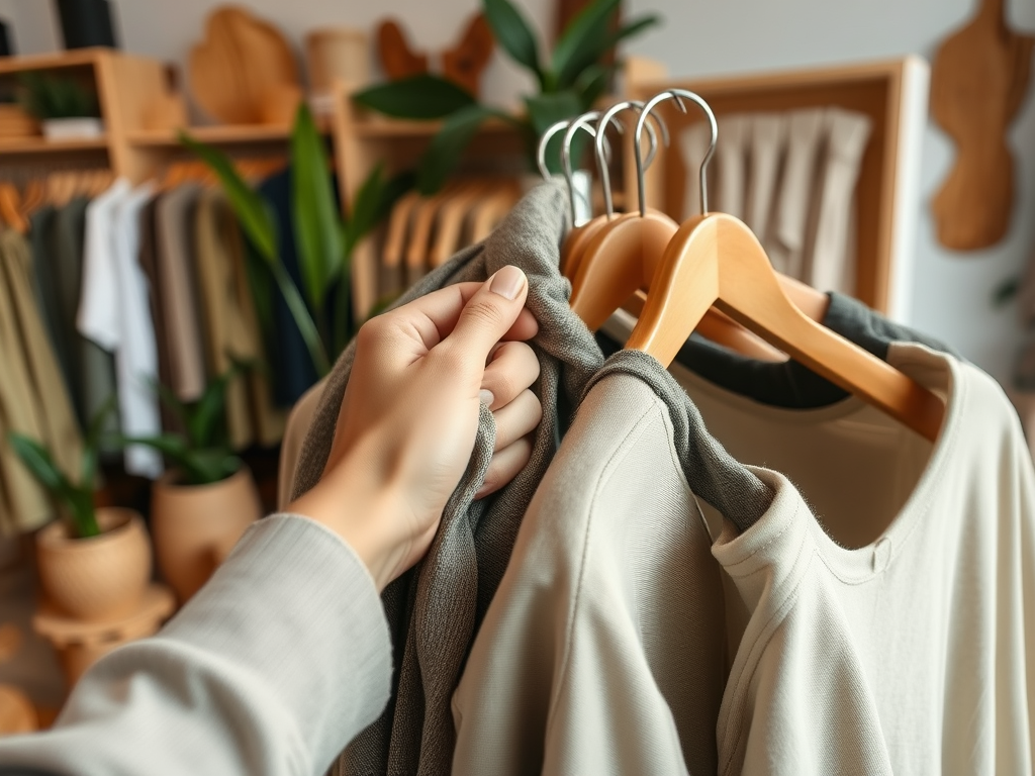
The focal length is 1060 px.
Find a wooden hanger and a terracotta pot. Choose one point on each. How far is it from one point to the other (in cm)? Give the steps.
Wooden hanger: pixel (759, 306), depth: about 80.3 cm
Terracotta pot: pixel (200, 525), depth: about 196.2 cm
Gap in the image plane: about 83.4 cm
Depth gap = 196.2 - 80.3 = 115.9 cm
Total distance = sqrt(gap in the image plane^2 + depth gap^2) = sqrt(83.4^2 + 115.9^2) = 142.8 cm
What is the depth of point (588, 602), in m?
0.640
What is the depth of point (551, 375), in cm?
73.9
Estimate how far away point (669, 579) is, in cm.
70.3
